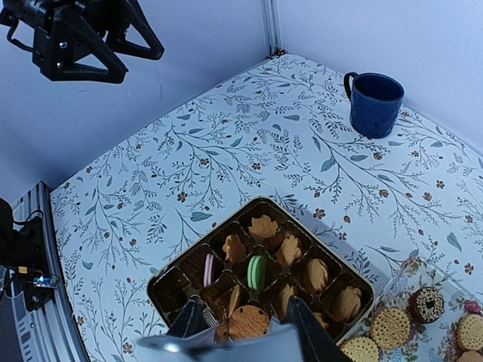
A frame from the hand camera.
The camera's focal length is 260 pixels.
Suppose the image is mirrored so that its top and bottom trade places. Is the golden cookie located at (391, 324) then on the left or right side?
right
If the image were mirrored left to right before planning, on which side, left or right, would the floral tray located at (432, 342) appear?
left
